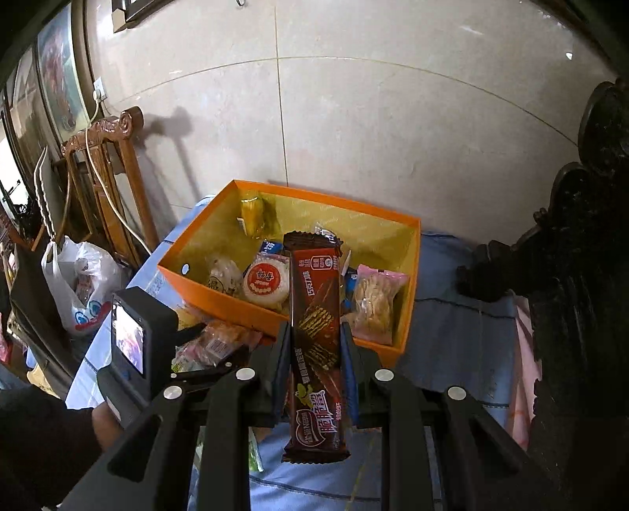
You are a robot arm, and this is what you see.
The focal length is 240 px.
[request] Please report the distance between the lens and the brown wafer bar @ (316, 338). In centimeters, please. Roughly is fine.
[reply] approximately 11 centimeters
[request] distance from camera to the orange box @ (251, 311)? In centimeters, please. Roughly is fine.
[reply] approximately 26 centimeters
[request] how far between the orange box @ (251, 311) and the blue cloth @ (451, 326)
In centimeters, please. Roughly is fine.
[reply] approximately 31 centimeters
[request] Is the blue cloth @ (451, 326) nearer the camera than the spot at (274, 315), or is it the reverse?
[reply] the spot at (274, 315)
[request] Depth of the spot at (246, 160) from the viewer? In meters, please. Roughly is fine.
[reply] approximately 0.46 meters
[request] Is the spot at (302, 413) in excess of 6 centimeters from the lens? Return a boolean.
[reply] true
